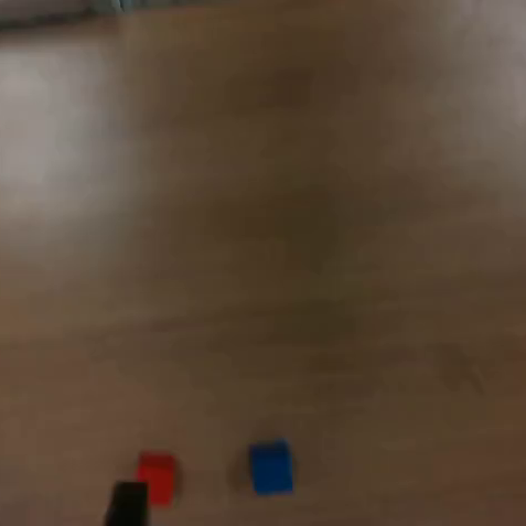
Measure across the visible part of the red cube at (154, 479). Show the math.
Physical size: about 2.7 cm
Opposite edges: (136, 477), (176, 482)
Size in the image = sqrt((176 - 136)^2 + (482 - 477)^2) = 40 px
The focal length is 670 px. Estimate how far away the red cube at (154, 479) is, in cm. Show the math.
Distance from the camera = focal length * physical size / size in the image = 670 * 2.7 / 40 = 45.2 cm
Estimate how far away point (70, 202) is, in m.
0.454
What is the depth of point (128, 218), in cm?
45.6
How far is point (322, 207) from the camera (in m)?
0.458
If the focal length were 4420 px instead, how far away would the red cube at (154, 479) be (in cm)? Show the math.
Distance from the camera = focal length * physical size / size in the image = 4420 * 2.7 / 40 = 298.4 cm
